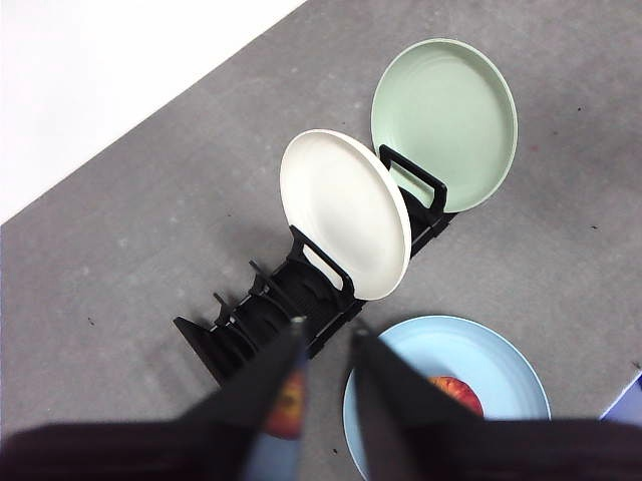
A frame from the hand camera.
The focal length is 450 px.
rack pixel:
column 290, row 306
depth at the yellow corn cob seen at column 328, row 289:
Not in the image
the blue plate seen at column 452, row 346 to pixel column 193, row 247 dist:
380 mm
